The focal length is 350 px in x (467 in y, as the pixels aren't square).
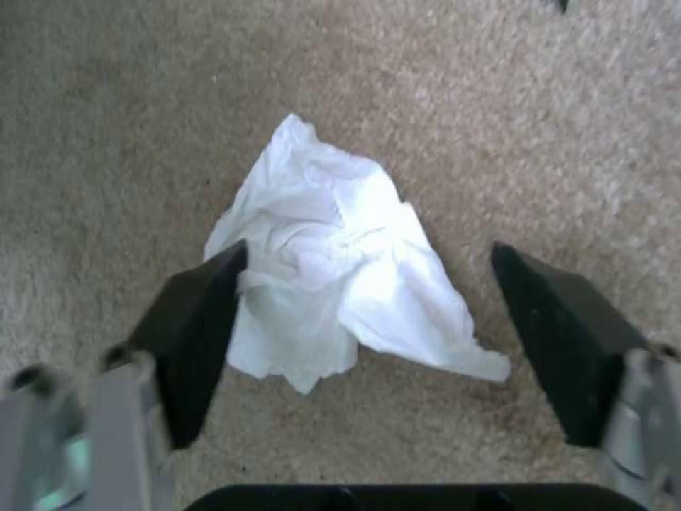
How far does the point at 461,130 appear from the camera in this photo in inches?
5.64

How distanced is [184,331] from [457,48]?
0.434 feet

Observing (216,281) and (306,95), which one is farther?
(306,95)

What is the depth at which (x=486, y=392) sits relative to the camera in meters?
0.137

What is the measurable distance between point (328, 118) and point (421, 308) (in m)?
0.075

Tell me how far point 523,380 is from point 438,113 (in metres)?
0.088

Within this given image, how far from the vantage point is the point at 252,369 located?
13.9 cm

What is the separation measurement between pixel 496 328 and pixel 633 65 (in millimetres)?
93

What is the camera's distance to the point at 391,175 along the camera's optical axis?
14.7cm

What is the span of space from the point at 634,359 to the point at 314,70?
0.136 metres

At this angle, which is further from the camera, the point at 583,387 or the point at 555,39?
the point at 555,39

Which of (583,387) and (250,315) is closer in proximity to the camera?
(583,387)

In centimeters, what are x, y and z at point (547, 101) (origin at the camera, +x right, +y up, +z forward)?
(8.3, 4.7, 13.8)

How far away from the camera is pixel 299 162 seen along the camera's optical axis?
5.74 inches

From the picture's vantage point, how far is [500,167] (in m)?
0.140

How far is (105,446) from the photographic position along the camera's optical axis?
0.213ft

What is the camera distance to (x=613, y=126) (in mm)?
133

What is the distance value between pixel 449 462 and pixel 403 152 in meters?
0.097

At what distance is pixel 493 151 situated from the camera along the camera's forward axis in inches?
5.54

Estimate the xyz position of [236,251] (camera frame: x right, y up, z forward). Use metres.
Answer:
(-0.038, 0.001, 0.125)

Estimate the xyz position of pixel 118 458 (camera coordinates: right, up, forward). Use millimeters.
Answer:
(-41, -28, 63)
